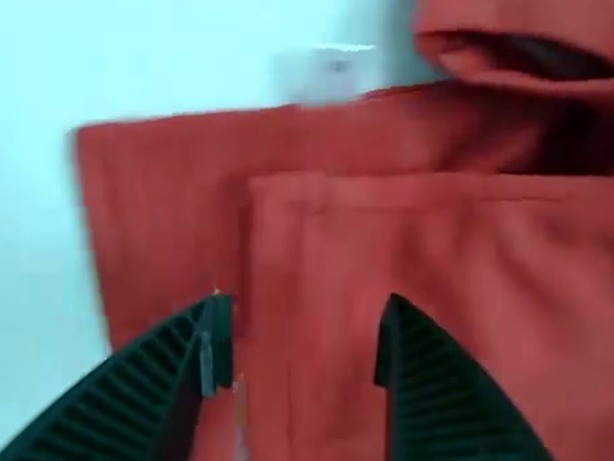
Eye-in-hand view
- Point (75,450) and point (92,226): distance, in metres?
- 0.109m
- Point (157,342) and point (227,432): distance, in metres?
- 0.073m
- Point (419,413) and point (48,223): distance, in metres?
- 0.139m
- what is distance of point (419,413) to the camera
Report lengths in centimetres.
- 9.6cm
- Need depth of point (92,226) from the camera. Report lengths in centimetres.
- 18.5cm
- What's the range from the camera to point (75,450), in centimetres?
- 8.6cm
